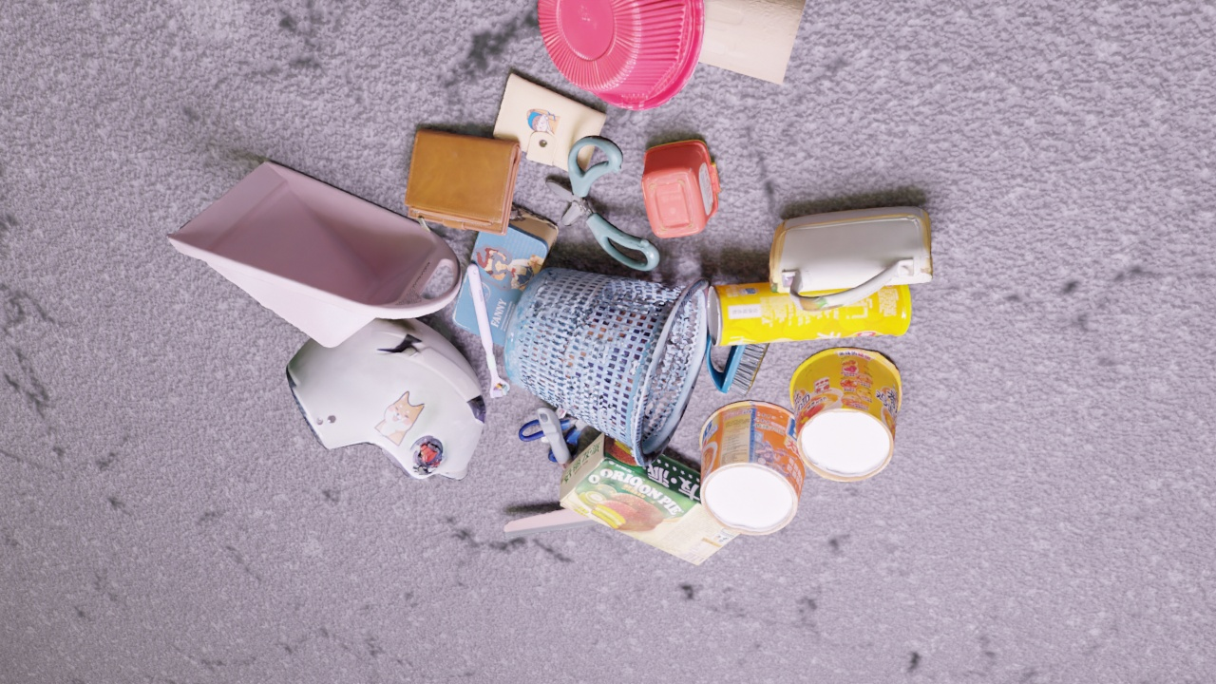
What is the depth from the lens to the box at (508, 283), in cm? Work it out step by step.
Edge pixels: (529, 211), (470, 333)
Real size across the view ≈ 16.8 cm
Size in the image = √((529 - 470)² + (333 - 211)²) = 136 px
Focal length ≈ 870 px
Depth = focal length × real size / size in the image = 870 × 16.8 / 136 = 107.5 cm
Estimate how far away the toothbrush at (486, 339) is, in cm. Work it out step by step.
Edge pixels: (474, 263), (501, 396)
Real size across the view ≈ 16.9 cm
Size in the image = √((501 - 474)² + (396 - 263)²) = 136 px
Depth = focal length × real size / size in the image = 870 × 16.9 / 136 = 108.1 cm
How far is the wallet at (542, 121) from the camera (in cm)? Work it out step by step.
Edge pixels: (504, 90), (600, 133)
Real size across the view ≈ 11.8 cm
Size in the image = √((600 - 504)² + (133 - 90)²) = 105 px
Depth = focal length × real size / size in the image = 870 × 11.8 / 105 = 97.8 cm
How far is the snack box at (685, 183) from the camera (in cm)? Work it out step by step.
Edge pixels: (680, 140), (680, 237)
Real size across the view ≈ 10.5 cm
Size in the image = 237 - 140 = 97 px
Depth = focal length × real size / size in the image = 870 × 10.5 / 97 = 94.2 cm
